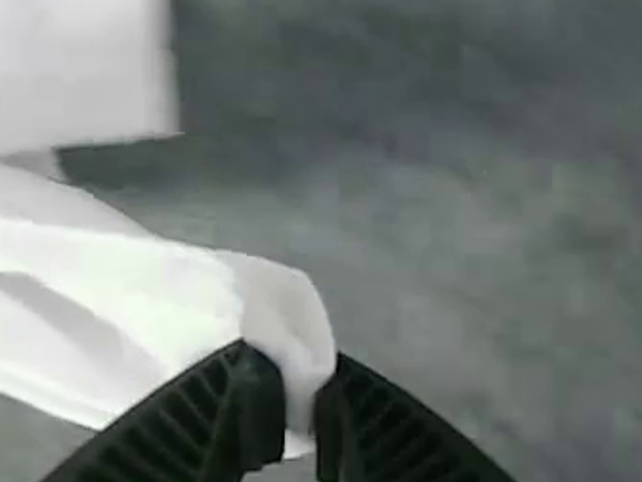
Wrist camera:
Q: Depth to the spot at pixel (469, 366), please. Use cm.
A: 22.1
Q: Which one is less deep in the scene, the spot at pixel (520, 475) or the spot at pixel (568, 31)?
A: spot at pixel (568, 31)
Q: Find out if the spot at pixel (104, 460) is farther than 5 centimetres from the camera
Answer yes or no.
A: Yes
